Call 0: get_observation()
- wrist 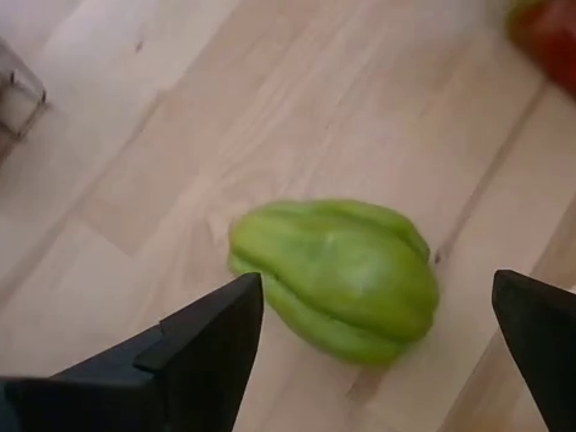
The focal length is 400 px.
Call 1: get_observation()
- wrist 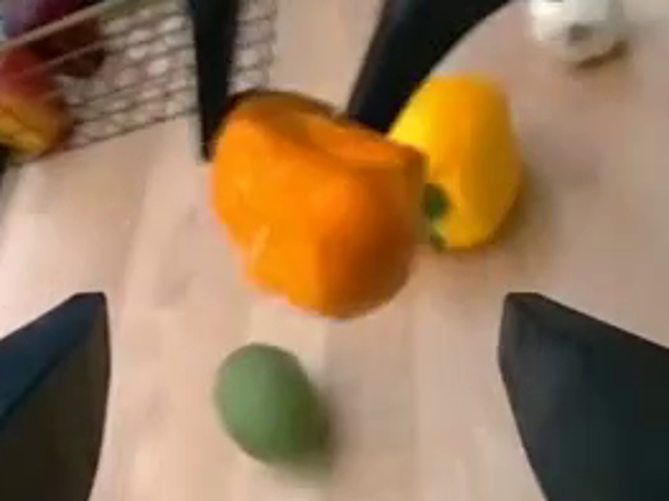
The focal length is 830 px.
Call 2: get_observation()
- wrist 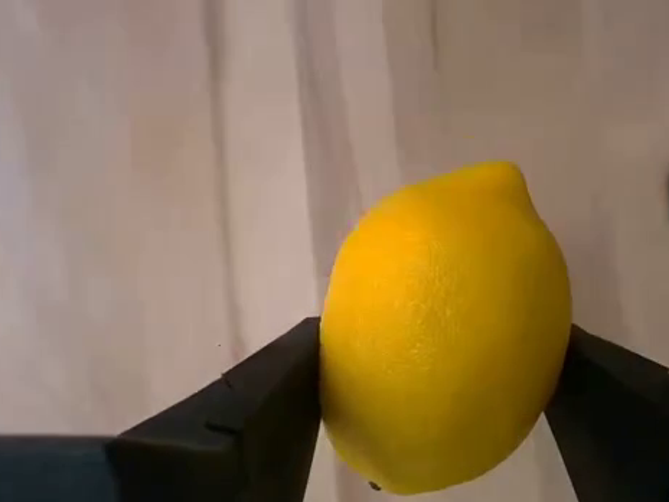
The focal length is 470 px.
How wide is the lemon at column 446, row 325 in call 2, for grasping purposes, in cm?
4.6cm or so.
